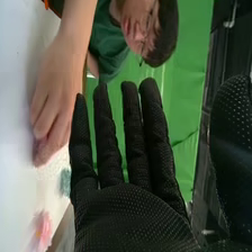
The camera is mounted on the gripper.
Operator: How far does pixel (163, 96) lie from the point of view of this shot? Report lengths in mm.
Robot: I'd say 1591 mm.
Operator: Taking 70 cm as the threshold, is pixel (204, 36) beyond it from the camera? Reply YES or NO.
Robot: YES
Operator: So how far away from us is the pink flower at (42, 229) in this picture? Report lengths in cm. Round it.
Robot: Maybe 25 cm.
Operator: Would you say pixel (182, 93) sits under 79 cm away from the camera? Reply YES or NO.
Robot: NO
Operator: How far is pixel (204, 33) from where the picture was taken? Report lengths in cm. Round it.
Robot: That's 151 cm.
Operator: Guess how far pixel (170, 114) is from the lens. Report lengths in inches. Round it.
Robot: Somewhere near 63 in.
